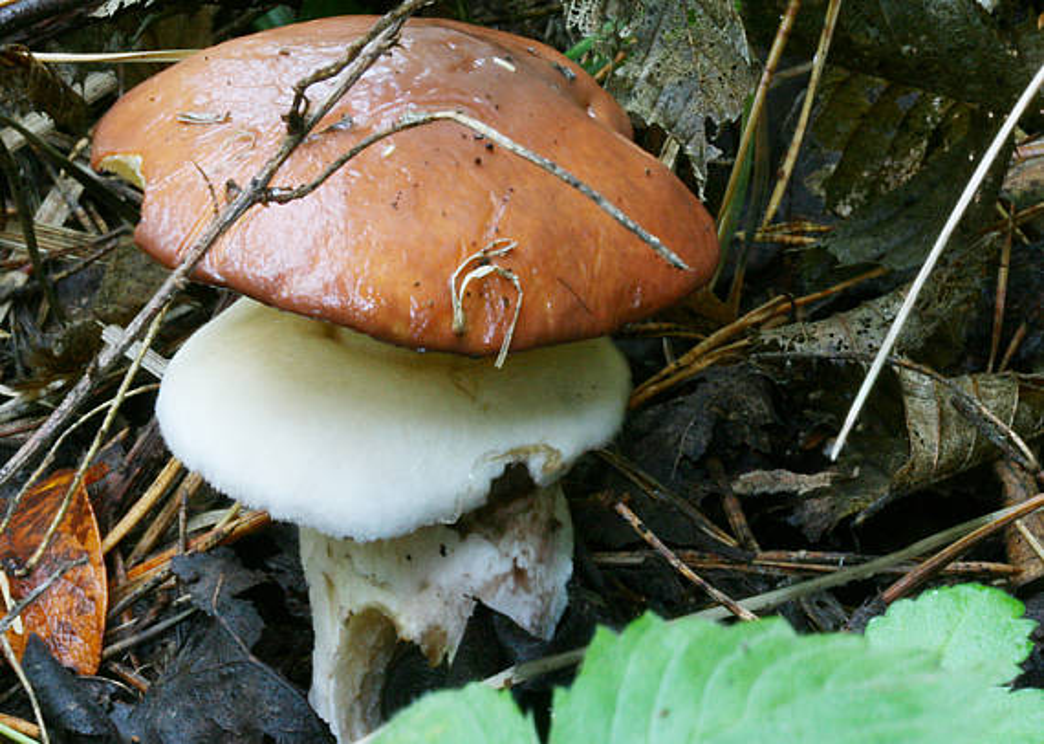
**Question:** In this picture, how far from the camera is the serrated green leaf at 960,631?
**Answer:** 16.6 centimeters.

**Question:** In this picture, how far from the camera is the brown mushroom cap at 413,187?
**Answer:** 17.7 centimeters.

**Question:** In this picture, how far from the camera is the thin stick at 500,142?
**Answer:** 16.1 centimeters.

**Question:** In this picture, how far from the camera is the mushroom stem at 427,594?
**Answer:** 21.3 centimeters.

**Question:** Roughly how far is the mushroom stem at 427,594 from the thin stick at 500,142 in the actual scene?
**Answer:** 8.1 centimeters.

